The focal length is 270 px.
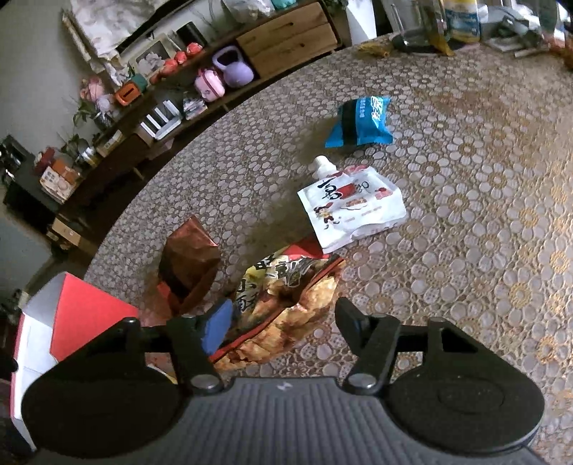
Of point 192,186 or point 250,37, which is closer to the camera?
point 192,186

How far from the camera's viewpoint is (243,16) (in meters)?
1.097

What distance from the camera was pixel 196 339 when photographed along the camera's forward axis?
0.076 metres

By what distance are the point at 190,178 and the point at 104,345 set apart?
367 millimetres

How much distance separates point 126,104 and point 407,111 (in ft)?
5.732

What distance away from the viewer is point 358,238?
216 mm

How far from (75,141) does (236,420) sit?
2.484 metres

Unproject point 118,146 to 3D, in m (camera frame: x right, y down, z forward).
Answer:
(-1.114, -0.630, 1.491)

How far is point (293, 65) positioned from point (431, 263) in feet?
4.944

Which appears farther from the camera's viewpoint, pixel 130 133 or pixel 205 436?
pixel 130 133

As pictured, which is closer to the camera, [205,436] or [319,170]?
[205,436]

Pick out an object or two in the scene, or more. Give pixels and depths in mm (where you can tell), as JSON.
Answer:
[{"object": "white spout pouch", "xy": [352, 207], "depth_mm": 187}, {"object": "blue packet", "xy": [361, 121], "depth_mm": 243}, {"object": "lace-pattern cloth", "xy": [483, 214]}, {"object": "red-and-orange snack bag", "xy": [286, 286], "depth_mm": 148}]

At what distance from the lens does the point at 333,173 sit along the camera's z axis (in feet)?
0.778

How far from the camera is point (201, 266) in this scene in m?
0.220

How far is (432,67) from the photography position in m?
0.284

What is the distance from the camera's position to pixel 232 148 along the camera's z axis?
382mm

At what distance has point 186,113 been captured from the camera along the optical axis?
57.58 inches

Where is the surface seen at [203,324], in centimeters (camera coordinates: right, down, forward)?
(-3.0, 3.2, 9.4)
